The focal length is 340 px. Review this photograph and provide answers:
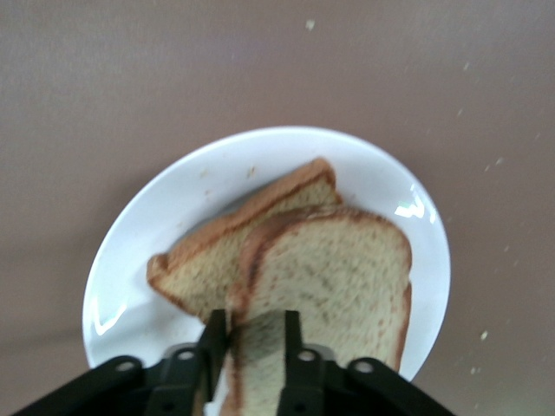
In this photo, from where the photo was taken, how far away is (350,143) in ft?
0.611

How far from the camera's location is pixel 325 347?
136 millimetres

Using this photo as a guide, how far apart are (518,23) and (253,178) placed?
0.705ft

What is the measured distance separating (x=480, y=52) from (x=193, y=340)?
10.71 inches

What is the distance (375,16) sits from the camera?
0.206m

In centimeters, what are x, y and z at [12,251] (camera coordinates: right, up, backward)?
(-15.3, -2.4, -19.0)

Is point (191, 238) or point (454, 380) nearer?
point (191, 238)

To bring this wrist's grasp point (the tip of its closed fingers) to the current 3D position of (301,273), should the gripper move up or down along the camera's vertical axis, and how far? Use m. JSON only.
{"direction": "up", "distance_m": 0.028}

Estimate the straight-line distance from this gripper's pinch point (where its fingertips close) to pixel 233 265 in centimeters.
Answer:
3.9

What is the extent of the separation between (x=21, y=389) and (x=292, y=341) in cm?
19.7

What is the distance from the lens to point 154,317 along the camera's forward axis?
0.198 m

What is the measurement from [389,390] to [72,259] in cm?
18.7

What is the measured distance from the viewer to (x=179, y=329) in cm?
20.6

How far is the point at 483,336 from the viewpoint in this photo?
0.972ft

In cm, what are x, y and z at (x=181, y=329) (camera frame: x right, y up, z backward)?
(-6.1, -7.5, -20.7)

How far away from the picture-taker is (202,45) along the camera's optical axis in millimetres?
188

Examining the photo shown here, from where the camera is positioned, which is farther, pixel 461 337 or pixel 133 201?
pixel 461 337

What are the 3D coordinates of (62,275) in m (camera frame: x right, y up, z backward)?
(-0.130, -0.039, -0.199)

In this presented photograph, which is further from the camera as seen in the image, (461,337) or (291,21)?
(461,337)

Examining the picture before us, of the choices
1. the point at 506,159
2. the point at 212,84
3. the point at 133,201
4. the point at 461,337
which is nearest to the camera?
the point at 133,201

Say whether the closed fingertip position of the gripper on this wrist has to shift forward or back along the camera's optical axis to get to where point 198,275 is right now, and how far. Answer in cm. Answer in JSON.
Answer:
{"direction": "forward", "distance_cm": 2.0}

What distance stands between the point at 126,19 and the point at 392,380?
20.6cm

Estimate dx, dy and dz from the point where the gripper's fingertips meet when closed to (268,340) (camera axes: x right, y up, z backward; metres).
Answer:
(0.005, -0.005, -0.001)

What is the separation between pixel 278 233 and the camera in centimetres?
16.1

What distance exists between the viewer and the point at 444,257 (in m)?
0.222

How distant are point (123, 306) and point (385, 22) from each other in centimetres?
23.2

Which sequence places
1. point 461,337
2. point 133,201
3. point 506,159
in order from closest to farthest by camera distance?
point 133,201, point 506,159, point 461,337
